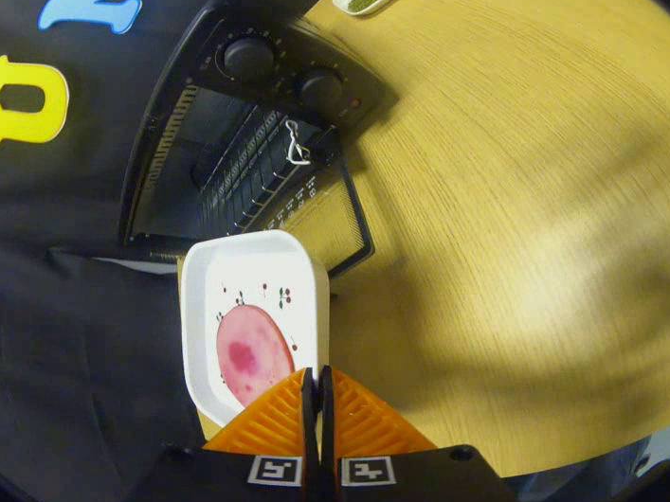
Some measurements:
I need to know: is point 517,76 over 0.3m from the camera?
no
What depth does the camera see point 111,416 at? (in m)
Estimated at 0.606m.
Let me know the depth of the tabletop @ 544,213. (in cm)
15.7cm or so.
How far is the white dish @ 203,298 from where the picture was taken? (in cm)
About 22.6cm from the camera.
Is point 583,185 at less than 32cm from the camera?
yes
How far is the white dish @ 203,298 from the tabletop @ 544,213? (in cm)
My estimate is 25.0cm.
